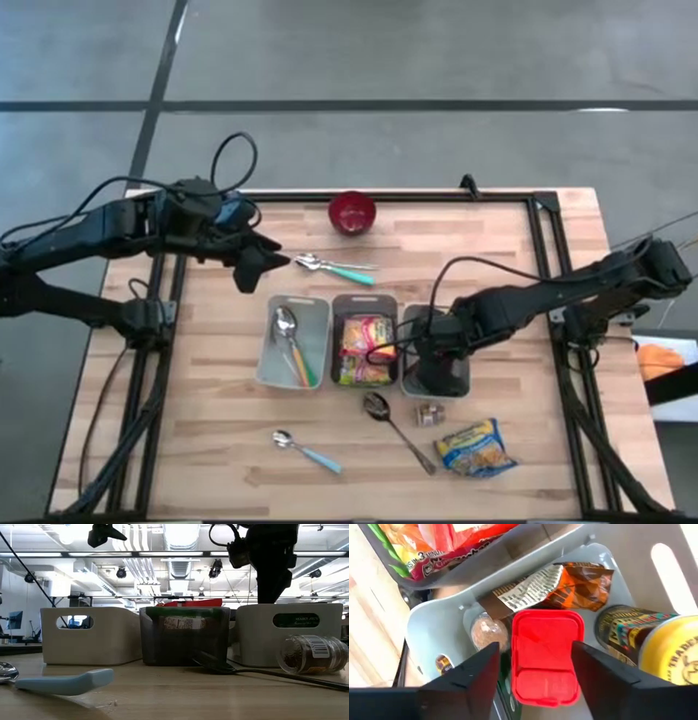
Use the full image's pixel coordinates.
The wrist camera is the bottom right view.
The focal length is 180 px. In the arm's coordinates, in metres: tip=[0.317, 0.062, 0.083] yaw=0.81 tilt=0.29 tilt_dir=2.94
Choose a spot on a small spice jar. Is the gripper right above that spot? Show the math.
Small spice jar: pixel (485, 633)
Going straight down, the gripper lands at: (539, 647)
Gap right in the picture ≈ -0.045 m
Gap up in the picture ≈ 0.004 m
Picture right, in the arm's axes = (cos(yaw), sin(yaw)) = (cos(0.81), sin(0.81)) = (0.689, 0.724)
Picture up, in the arm's axes = (-sin(yaw), cos(yaw)) = (-0.724, 0.689)
Move = gap right · picture right + gap up · picture up = -0.045 · (0.689, 0.724) + 0.004 · (-0.724, 0.689) = (-0.034, -0.030) m
New position = tip + move = (0.317, 0.062) + (-0.034, -0.030) = (0.283, 0.032) m
Length of the move = √((-0.034)² + (-0.030)²) = 0.045 m
Lined up (within 0.02 m)? 0.045 ≥ 0.02, so no
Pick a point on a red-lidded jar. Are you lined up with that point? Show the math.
Red-lidded jar: pixel (545, 655)
Going straight down, the gripper lands at: (539, 647)
Gap right in the picture ≈ 0.004 m
Gap up in the picture ≈ -0.006 m
Picture right, in the arm's axes = (cos(yaw), sin(yaw)) = (cos(0.81), sin(0.81)) = (0.689, 0.724)
Picture up, in the arm's axes = (-sin(yaw), cos(yaw)) = (-0.724, 0.689)
Move = gap right · picture right + gap up · picture up = 0.004 · (0.689, 0.724) + (-0.006) · (-0.724, 0.689) = (0.007, -0.001) m
New position = tip + move = (0.317, 0.062) + (0.007, -0.001) = (0.324, 0.061) m
Length of the move = √(0.007² + (-0.001)²) = 0.007 m
Lined up (within 0.02 m)? 0.007 < 0.02, so yes
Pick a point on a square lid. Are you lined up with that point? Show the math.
Square lid: pixel (567, 649)
Going straight down, the gripper lands at: (539, 647)
Gap right in the picture ≈ 0.018 m
Gap up in the picture ≈ -0.001 m
Picture right, in the arm's axes = (cos(yaw), sin(yaw)) = (cos(0.81), sin(0.81)) = (0.689, 0.724)
Picture up, in the arm's axes = (-sin(yaw), cos(yaw)) = (-0.724, 0.689)
Move = gap right · picture right + gap up · picture up = 0.018 · (0.689, 0.724) + (-0.001) · (-0.724, 0.689) = (0.013, 0.012) m
New position = tip + move = (0.317, 0.062) + (0.013, 0.012) = (0.330, 0.074) m
Length of the move = √(0.013² + 0.012²) = 0.018 m
Lined up (within 0.02 m)? 0.018 < 0.02, so yes
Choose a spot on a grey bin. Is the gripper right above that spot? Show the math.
Grey bin: pixel (431, 628)
Going straight down, the gripper lands at: (539, 647)
Gap right in the picture ≈ -0.092 m
Gap up in the picture ≈ 0.007 m
Picture right, in the arm's axes = (cos(yaw), sin(yaw)) = (cos(0.81), sin(0.81)) = (0.689, 0.724)
Picture up, in the arm's axes = (-sin(yaw), cos(yaw)) = (-0.724, 0.689)
Move = gap right · picture right + gap up · picture up = -0.092 · (0.689, 0.724) + 0.007 · (-0.724, 0.689) = (-0.068, -0.062) m
New position = tip + move = (0.317, 0.062) + (-0.068, -0.062) = (0.249, 0.000) m
Length of the move = √((-0.068)² + (-0.062)²) = 0.092 m
Lined up (within 0.02 m)? 0.092 ≥ 0.02, so no
